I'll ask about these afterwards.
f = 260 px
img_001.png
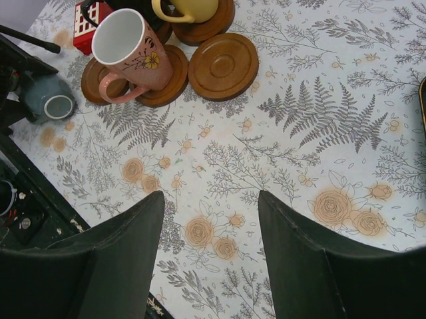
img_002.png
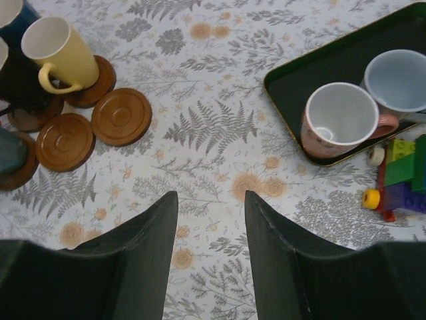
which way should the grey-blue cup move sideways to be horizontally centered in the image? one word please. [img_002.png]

left

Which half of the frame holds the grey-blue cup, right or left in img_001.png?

left

